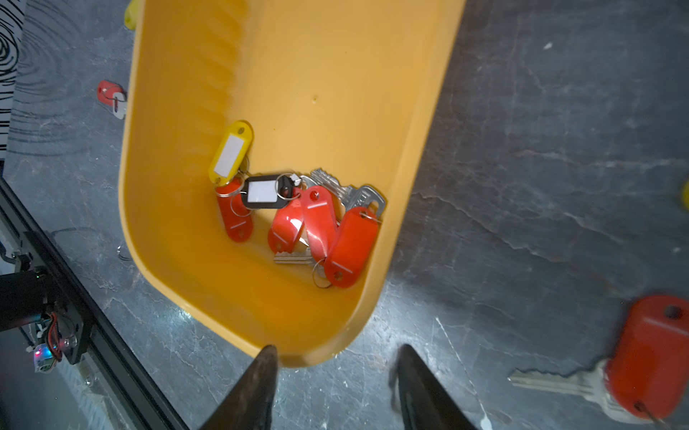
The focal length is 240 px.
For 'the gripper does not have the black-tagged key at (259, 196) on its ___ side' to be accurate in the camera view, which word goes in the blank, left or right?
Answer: right
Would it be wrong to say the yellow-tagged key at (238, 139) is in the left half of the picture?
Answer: no
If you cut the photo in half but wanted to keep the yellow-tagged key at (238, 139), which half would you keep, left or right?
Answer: left
